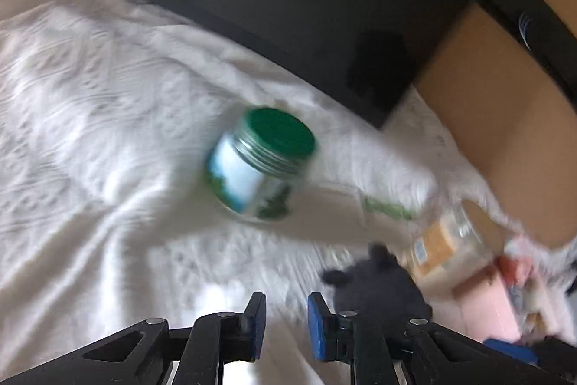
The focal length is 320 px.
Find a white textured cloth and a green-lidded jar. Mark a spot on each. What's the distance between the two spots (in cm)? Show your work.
White textured cloth: pixel (83, 106), depth ≈ 22.1 cm
Green-lidded jar: pixel (256, 162), depth ≈ 22.9 cm
Offset in the image plane ≈ 16.1 cm
Depth offset = 22.9 − 22.1 = 0.8 cm
Total distance = √(offset in the image plane² + depth offset²) = √(16.1² + 0.8²) = 16.1 cm
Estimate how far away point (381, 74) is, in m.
0.296
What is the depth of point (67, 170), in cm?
21.2
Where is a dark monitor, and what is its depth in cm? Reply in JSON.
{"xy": [353, 14], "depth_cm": 27.0}
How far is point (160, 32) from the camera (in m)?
0.308
